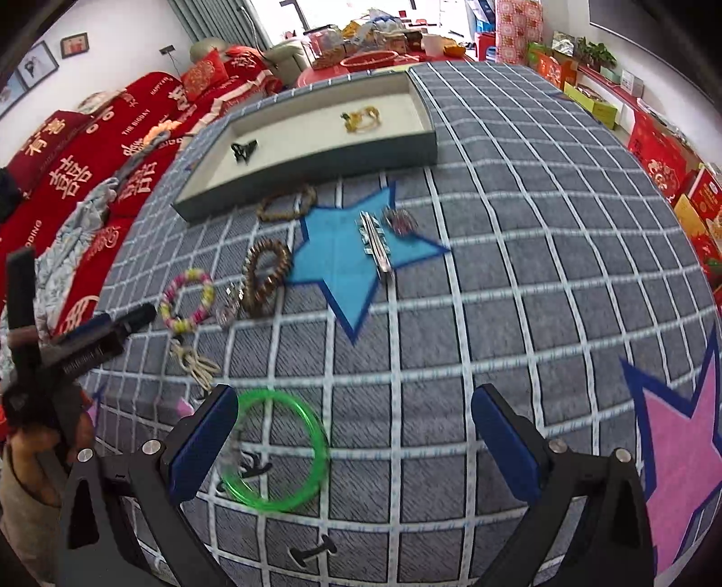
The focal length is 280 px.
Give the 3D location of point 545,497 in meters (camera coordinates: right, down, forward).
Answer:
(0.047, 0.046, 0.043)

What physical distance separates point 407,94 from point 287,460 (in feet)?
1.418

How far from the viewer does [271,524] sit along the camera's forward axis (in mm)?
123

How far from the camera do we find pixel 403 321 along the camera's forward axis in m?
0.162

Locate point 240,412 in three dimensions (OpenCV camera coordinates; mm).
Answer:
(-73, 67, 160)

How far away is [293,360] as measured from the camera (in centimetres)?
16.9

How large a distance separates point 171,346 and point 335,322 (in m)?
0.155

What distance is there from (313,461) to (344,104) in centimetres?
41.4

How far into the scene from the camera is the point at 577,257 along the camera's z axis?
145 mm

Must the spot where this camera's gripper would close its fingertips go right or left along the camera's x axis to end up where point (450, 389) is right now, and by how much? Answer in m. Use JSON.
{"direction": "right", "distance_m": 0.050}

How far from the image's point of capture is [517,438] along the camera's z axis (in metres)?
0.068

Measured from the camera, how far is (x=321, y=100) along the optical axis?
0.322 meters

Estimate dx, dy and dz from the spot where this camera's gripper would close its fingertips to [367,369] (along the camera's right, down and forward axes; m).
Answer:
(0.007, -0.002, 0.026)

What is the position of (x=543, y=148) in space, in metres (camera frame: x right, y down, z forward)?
(0.192, -0.162, 0.197)

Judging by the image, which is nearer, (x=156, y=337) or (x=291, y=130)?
(x=156, y=337)

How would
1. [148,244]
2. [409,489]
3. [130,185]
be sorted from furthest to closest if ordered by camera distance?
[130,185]
[148,244]
[409,489]

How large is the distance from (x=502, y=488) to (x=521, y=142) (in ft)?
0.973

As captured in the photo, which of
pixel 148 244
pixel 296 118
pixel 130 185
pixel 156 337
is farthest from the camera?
pixel 130 185

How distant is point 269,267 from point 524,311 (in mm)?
184

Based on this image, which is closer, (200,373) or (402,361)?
(402,361)

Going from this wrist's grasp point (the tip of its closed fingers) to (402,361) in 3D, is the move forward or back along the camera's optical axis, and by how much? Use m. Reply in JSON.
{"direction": "forward", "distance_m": 0.022}

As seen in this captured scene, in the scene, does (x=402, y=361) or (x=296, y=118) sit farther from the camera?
(x=296, y=118)

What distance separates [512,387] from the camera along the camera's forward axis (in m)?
0.127

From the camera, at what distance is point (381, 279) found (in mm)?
178

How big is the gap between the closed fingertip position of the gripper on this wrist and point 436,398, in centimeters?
4.5

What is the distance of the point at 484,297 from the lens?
0.154 meters

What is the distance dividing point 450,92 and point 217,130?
0.455 m
